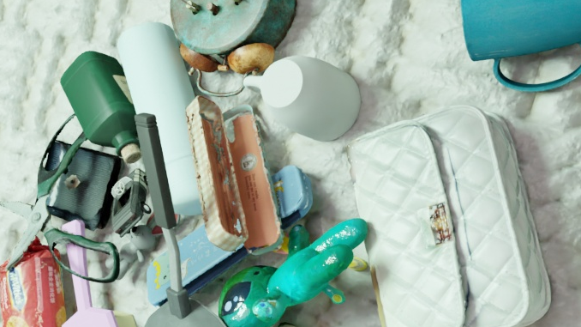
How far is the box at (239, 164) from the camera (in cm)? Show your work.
Edge pixels: (204, 96), (233, 250)
Physical size ≈ 15.0 cm
Size in pixels = √((233 − 204)² + (250 − 96)²) = 157 px
Focal length ≈ 790 px
Depth = focal length × physical size ÷ size in pixels = 790 × 15.0 ÷ 157 = 75.5 cm
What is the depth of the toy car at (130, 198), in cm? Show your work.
Edge pixels: (122, 177), (131, 232)
Physical size ≈ 6.0 cm
Size in pixels = √((131 − 122)² + (232 − 177)²) = 56 px
Depth = focal length × physical size ÷ size in pixels = 790 × 6.0 ÷ 56 = 84.6 cm
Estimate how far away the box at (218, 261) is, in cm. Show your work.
Edge pixels: (147, 292), (310, 181)
Physical size ≈ 19.7 cm
Size in pixels = √((310 − 147)² + (292 − 181)²) = 197 px
Depth = focal length × physical size ÷ size in pixels = 790 × 19.7 ÷ 197 = 79.0 cm
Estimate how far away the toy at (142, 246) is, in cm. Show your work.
Edge pixels: (149, 214), (118, 279)
Physical size ≈ 8.0 cm
Size in pixels = √((149 − 118)² + (279 − 214)²) = 72 px
Depth = focal length × physical size ÷ size in pixels = 790 × 8.0 ÷ 72 = 87.8 cm
